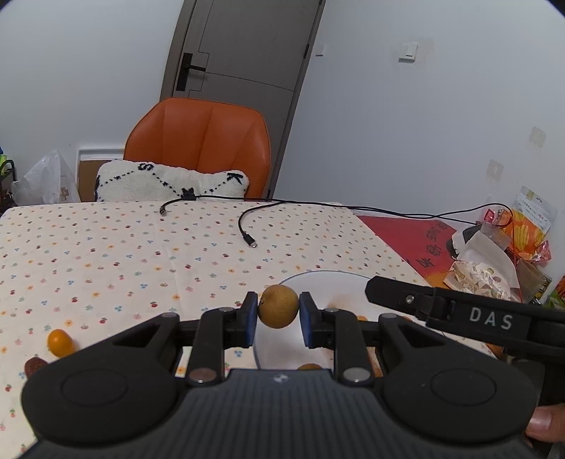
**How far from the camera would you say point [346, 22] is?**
Approximately 113.7 centimeters

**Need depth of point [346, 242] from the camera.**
Approximately 45.8 centimeters

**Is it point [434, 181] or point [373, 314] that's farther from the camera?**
Point [434, 181]

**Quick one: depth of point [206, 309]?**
Approximately 25.1 centimeters

